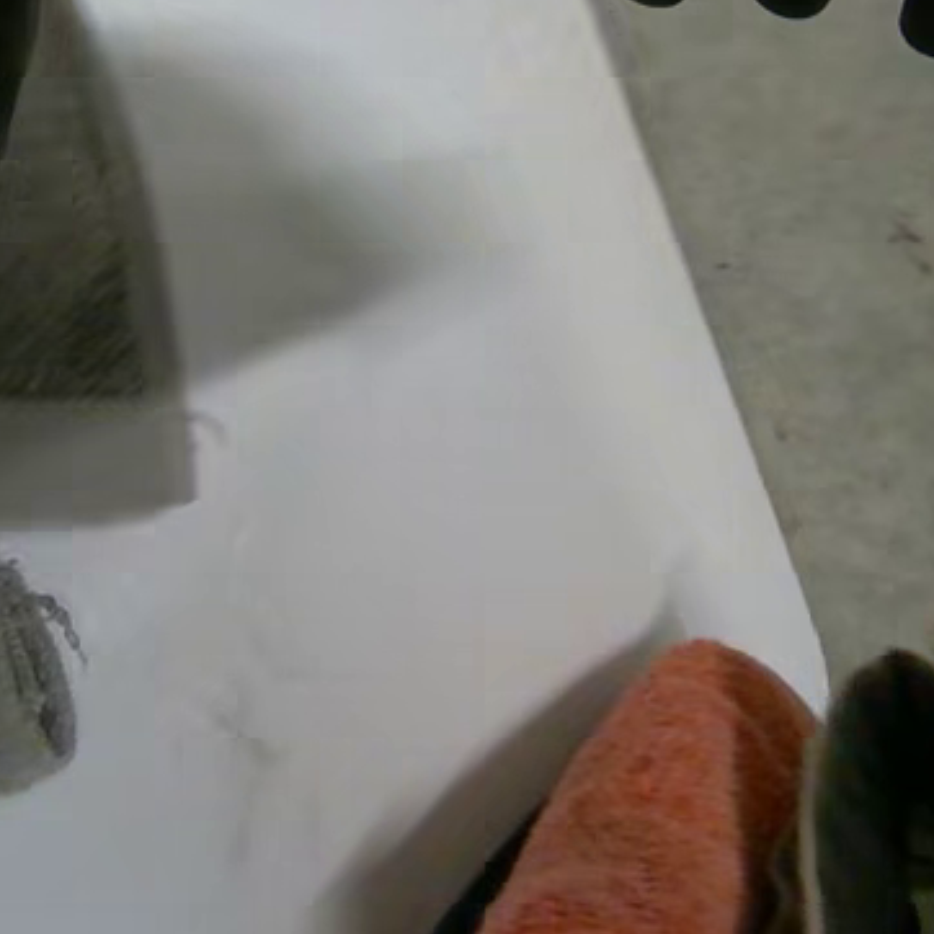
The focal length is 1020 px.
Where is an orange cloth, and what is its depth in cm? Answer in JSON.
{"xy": [635, 888], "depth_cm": 16.4}
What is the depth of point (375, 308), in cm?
27.7
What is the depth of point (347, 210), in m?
0.282
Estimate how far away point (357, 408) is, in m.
0.256
